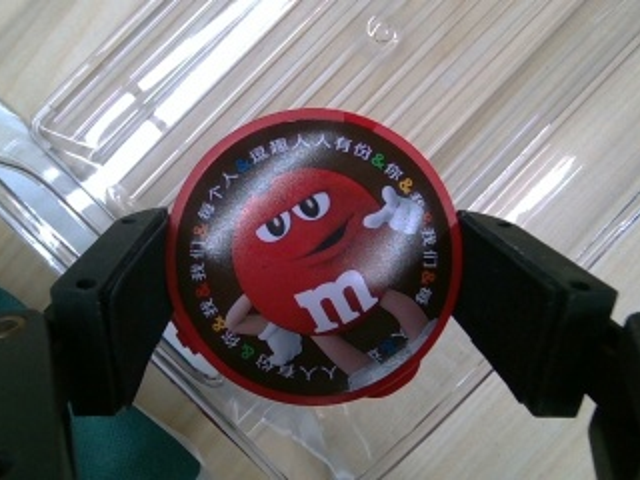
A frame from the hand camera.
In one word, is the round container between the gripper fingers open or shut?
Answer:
Shut
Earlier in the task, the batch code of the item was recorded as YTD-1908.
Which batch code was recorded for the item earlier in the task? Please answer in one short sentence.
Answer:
The recorded batch code was YTD-1908.
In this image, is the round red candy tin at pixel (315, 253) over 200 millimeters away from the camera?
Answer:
no
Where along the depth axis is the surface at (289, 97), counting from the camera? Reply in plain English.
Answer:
The surface at (289, 97) sits about 173 millimeters away.
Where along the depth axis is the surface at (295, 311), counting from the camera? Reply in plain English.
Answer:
About 91 millimeters.
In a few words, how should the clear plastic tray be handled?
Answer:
Gently, to avoid cracking it
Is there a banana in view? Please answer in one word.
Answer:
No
